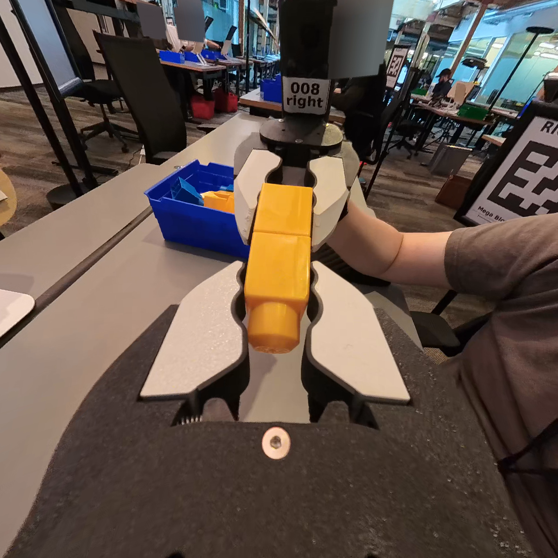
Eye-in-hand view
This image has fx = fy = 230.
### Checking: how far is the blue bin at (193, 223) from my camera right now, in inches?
17.2 in.

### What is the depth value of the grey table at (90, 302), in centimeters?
35.5 cm.

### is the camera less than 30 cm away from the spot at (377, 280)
No.

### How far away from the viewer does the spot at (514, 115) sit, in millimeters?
3875 mm.

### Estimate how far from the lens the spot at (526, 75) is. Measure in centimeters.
432.5 cm.

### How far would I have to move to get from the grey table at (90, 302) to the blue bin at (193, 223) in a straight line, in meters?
0.204 m.

